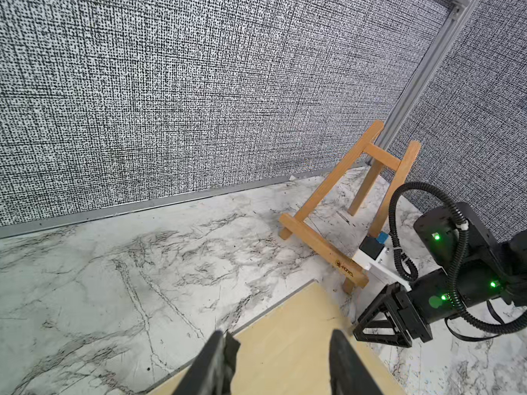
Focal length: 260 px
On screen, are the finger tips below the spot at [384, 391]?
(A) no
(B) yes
A
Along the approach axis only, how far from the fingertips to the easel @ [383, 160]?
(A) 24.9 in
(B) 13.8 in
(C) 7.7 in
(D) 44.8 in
B
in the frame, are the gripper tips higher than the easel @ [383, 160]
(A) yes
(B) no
B
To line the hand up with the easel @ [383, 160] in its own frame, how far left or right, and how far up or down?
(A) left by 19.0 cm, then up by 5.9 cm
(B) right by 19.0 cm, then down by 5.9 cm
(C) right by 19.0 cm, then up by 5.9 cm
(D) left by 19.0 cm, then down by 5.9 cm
B
